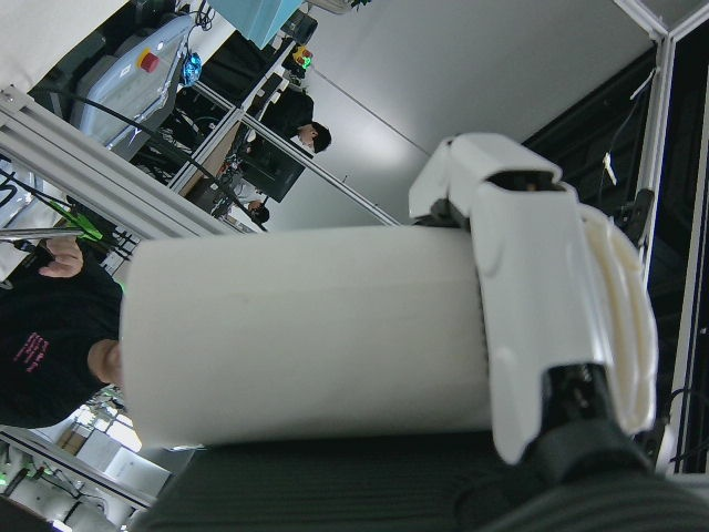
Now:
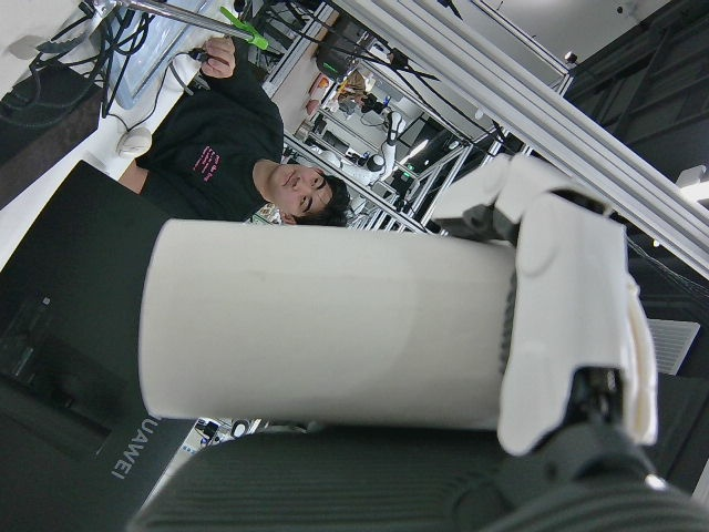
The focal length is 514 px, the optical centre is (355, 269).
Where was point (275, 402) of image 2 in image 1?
moved
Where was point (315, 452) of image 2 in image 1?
on the gripper
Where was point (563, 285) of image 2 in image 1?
moved
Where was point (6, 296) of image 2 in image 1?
out of view
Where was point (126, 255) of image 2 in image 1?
out of view
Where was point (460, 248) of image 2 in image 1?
moved
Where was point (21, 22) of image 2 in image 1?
out of view
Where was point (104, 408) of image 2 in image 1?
out of view
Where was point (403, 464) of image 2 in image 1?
on the gripper
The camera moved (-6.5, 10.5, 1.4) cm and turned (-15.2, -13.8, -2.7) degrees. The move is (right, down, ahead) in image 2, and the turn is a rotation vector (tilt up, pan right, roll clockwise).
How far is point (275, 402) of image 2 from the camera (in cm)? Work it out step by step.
Match in image 1: it moved, so can't triangulate
Depth ≈ 11.2 cm
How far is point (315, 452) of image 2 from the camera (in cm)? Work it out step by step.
Match in image 1: it moves with the camera, so can't triangulate
Depth ≈ 10.1 cm
